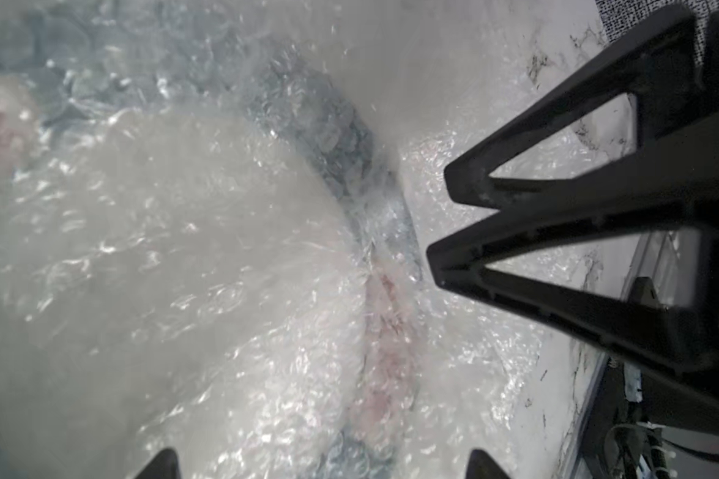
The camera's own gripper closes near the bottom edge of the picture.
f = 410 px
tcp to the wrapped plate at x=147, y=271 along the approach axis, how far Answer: about 5.0 centimetres
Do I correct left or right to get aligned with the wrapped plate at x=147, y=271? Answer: left
